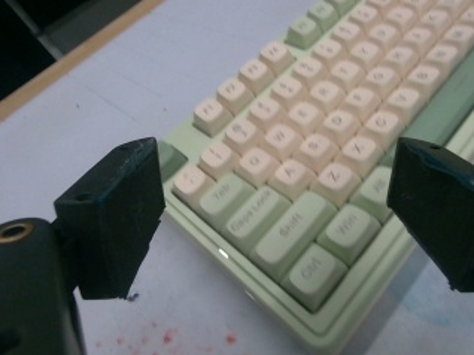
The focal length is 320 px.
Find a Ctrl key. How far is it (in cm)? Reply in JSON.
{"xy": [315, 275], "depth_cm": 12.4}
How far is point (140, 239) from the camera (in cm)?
8.7
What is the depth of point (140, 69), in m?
0.312
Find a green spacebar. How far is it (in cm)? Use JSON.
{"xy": [440, 118], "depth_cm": 15.0}
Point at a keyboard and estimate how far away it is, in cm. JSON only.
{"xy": [380, 70], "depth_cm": 17.6}
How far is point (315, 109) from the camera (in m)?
0.172
